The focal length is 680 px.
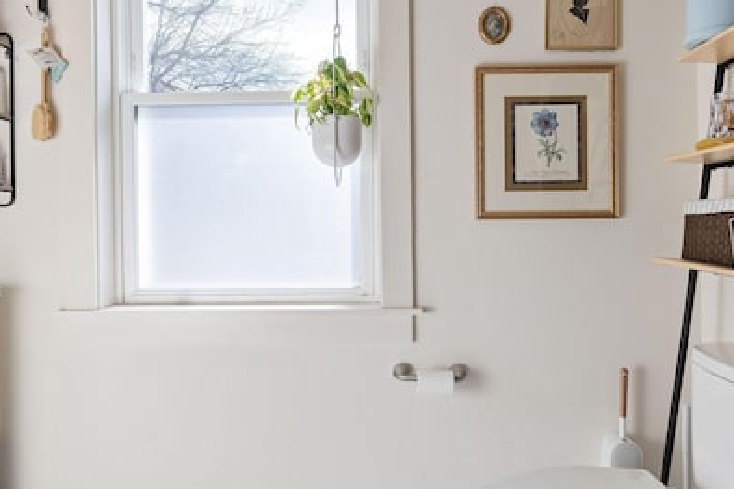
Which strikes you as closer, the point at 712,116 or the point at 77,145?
the point at 712,116

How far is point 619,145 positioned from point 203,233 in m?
1.27

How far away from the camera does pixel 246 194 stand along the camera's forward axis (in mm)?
2111

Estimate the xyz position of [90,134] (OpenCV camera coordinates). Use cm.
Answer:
(-81, -32, 203)

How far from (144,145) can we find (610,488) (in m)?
1.63

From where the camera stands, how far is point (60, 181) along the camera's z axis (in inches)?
80.2

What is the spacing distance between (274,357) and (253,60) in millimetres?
909

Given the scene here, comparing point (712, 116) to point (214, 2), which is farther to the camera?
point (214, 2)

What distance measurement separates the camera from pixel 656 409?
1941 millimetres

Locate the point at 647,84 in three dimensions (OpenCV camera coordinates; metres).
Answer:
(0.81, -0.46, 1.92)

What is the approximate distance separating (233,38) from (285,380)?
3.46ft

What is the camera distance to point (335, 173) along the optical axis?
2.06 m

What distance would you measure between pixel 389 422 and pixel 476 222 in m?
0.64

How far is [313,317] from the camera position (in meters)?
1.98

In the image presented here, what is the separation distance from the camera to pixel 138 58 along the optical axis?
7.05 ft

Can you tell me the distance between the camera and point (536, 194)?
6.35ft

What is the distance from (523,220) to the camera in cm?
195

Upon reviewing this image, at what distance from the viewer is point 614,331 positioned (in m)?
1.94

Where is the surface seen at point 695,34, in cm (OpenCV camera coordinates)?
(76, -49, 154)

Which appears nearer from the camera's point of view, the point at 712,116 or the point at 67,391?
the point at 712,116

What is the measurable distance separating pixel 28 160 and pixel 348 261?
0.99 m
